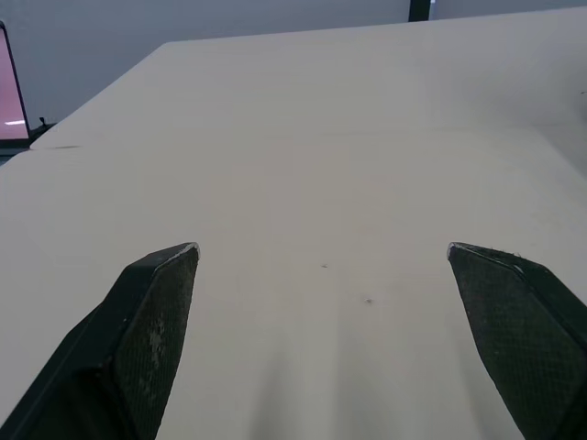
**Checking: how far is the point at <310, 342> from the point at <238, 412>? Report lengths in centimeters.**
~4.2 cm

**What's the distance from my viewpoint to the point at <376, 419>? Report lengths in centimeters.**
About 13.3 cm.

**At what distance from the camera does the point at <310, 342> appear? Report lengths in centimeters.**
Roughly 16.4 cm from the viewpoint.

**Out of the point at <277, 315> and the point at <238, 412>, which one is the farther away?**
Looks like the point at <277, 315>.

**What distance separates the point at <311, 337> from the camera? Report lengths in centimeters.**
Looks like 16.6 cm.

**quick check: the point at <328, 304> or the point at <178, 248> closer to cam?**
The nearer one is the point at <178, 248>.

